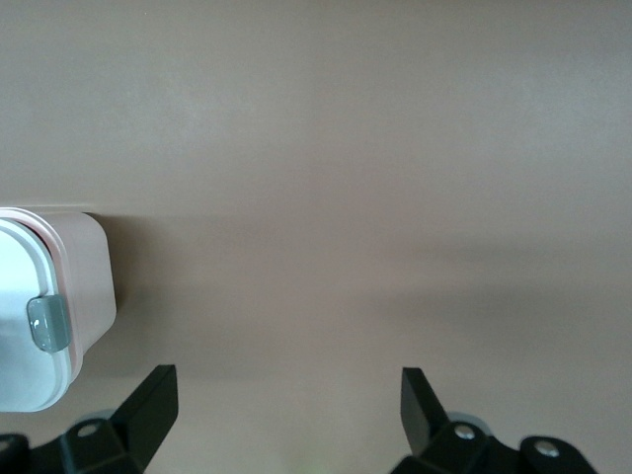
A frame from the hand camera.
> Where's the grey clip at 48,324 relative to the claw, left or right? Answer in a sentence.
To line up with the grey clip at 48,324, the gripper must shift left.
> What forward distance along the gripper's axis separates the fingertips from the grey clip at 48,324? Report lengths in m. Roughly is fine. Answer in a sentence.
Only counting the approach direction, the grey clip at 48,324 is forward of the fingertip plane by 0.27 m.
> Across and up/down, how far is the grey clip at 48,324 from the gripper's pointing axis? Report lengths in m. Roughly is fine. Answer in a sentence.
The sideways and vertical offset from the gripper's axis to the grey clip at 48,324 is 0.30 m left and 0.07 m down.
